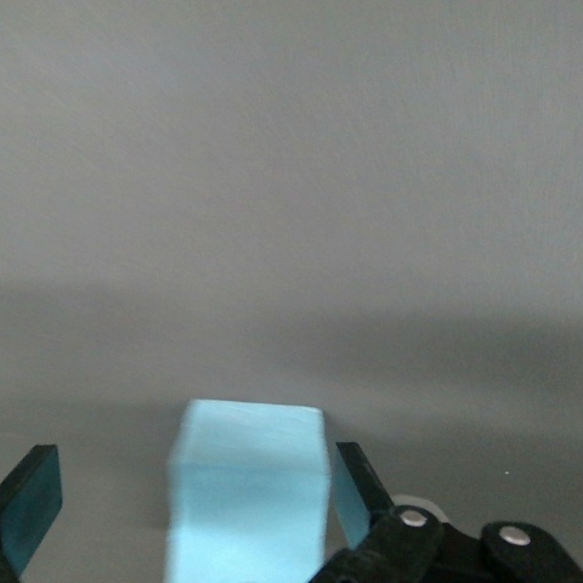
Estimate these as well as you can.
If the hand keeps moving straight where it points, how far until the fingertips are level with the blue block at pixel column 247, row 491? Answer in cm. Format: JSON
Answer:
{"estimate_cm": 1.9}
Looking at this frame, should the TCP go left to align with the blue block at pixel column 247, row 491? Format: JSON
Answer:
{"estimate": false}
